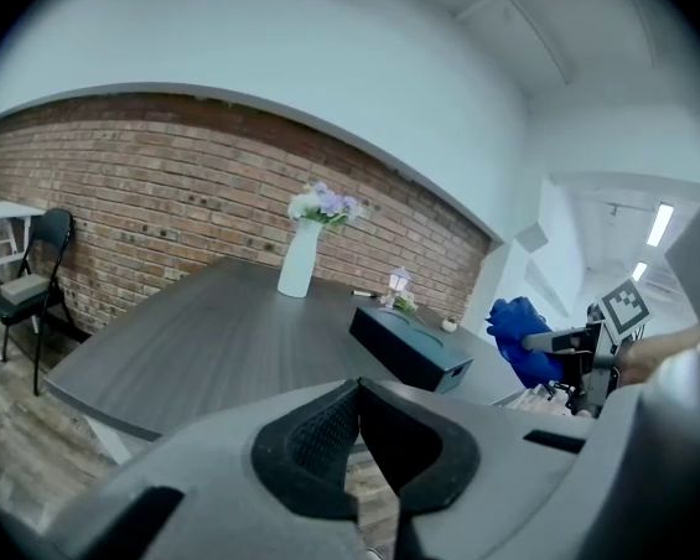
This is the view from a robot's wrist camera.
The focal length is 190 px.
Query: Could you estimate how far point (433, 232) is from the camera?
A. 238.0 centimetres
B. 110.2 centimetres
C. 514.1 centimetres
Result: B.
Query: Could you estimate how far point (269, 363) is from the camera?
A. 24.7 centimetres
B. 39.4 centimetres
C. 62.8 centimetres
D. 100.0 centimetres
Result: A.
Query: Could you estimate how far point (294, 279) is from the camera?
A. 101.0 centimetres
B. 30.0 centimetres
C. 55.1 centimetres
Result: C.
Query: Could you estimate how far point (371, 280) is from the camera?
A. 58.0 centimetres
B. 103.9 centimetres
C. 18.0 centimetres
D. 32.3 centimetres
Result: B.
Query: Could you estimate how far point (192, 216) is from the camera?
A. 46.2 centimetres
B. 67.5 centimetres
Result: B.
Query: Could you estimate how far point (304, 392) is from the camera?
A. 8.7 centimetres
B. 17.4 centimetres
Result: A.
